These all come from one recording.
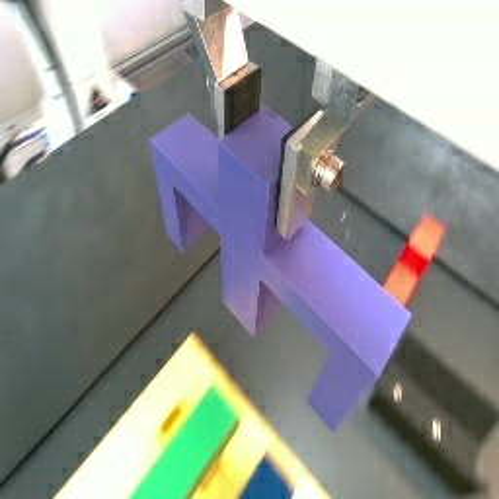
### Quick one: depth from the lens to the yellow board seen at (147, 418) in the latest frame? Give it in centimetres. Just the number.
32.8

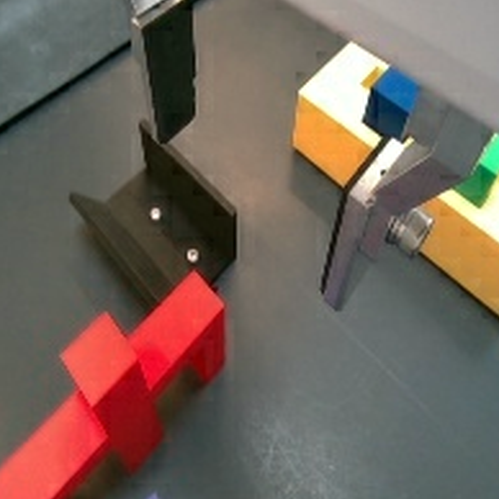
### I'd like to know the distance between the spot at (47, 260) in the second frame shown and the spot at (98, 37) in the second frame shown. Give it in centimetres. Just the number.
23.6

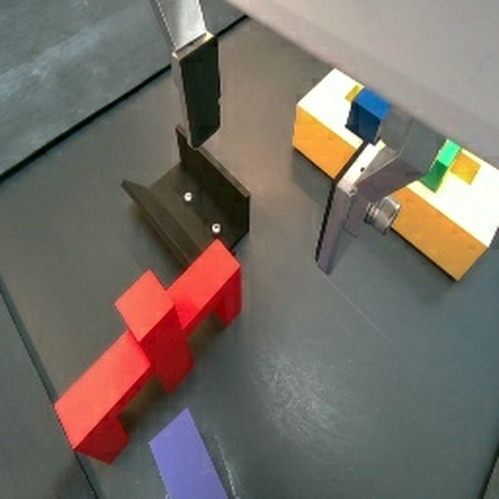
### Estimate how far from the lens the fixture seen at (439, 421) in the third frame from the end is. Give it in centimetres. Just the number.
37.3

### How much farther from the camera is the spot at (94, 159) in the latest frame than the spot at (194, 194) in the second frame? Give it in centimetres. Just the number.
6.4

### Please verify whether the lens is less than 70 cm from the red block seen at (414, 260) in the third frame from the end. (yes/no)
yes

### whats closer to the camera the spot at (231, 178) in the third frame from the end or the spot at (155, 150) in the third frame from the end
spot at (231, 178) in the third frame from the end

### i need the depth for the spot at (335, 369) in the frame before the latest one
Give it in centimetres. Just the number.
31.7

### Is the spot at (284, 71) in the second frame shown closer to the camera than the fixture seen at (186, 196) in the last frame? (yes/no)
no

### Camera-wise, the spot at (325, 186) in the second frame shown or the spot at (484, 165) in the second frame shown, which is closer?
spot at (484, 165) in the second frame shown

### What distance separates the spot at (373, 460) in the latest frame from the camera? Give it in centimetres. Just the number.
25.7

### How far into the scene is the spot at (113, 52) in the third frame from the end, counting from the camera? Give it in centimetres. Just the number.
77.4

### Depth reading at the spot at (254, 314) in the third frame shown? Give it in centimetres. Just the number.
31.5

